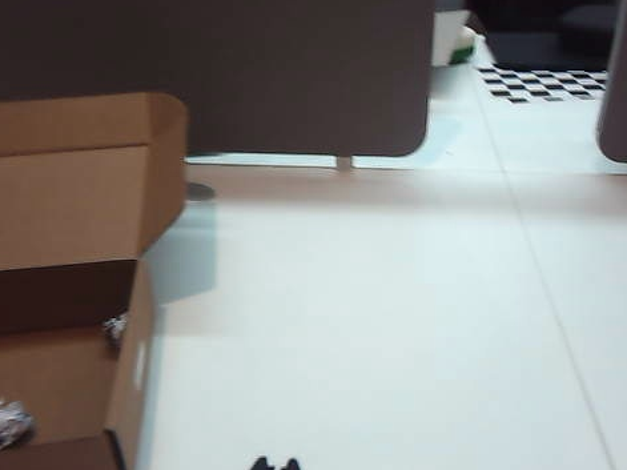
From where the camera stands, is the surface at [101, 189] or the surface at [256, 3] closer?
A: the surface at [101, 189] B: the surface at [256, 3]
-> A
Could you check if the surface at [579, 269] is closer to the camera than 30 cm?
A: No B: Yes
-> A
What's the depth to the surface at [481, 177]?
A: 114.8 cm B: 74.7 cm
-> B
